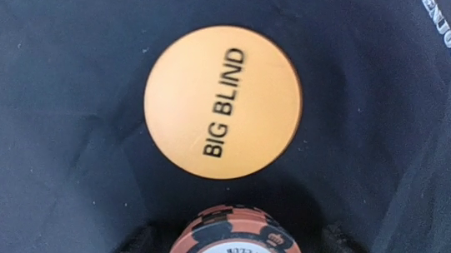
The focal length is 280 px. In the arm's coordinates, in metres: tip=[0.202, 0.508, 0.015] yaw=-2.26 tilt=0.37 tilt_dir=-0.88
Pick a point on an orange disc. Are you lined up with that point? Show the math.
Orange disc: pixel (222, 101)
Where the gripper would land: (238, 239)
Gap right in the picture ~ -0.004 m
Gap up in the picture ~ 0.051 m
Picture right, in the arm's axes = (cos(yaw), sin(yaw)) = (cos(-2.26), sin(-2.26)) = (-0.636, -0.772)
Picture up, in the arm's axes = (-sin(yaw), cos(yaw)) = (0.772, -0.636)
Move = gap right * picture right + gap up * picture up = -0.004 * (-0.636, -0.772) + 0.051 * (0.772, -0.636) = (0.042, -0.029) m
New position = tip + move = (0.202, 0.508) + (0.042, -0.029) = (0.244, 0.479) m
Length of the move = sqrt(0.042**2 + (-0.029)**2) = 0.051 m
Lined up (within 0.02 m)? 0.051 >= 0.02, so no
